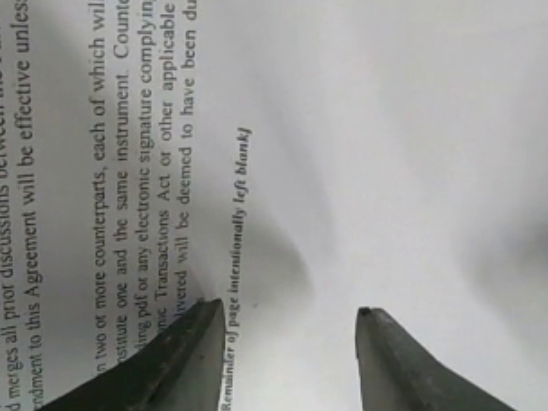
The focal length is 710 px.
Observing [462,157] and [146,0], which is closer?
[146,0]

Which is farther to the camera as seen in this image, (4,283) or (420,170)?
(420,170)

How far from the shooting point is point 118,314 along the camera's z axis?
0.137 m

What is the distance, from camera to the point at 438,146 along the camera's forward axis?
0.168 metres

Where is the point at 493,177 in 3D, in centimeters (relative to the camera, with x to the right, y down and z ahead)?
(5.7, -0.7, 18.1)

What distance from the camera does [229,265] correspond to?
0.148 metres

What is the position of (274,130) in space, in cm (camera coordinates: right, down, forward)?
(0.0, -1.5, 14.4)

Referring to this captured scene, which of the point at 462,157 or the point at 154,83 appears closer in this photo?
the point at 154,83

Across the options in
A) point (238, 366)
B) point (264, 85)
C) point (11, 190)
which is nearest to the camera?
point (11, 190)

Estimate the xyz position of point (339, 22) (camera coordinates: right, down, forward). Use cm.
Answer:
(1.3, -3.7, 14.3)

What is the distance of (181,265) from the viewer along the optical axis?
0.142 meters

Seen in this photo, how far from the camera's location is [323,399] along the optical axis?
0.584 ft

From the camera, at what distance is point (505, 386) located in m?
0.217

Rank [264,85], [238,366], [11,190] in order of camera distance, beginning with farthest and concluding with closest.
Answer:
1. [238,366]
2. [264,85]
3. [11,190]

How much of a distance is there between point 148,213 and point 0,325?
33mm

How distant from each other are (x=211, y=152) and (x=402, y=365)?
57mm

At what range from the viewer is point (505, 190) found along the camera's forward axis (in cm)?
18.5

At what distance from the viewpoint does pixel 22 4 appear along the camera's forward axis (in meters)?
0.111

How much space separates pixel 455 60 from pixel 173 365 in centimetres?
9.8

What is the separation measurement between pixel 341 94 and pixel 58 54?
6.0cm

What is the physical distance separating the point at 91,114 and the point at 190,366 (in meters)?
0.046

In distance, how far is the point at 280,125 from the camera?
5.67 inches
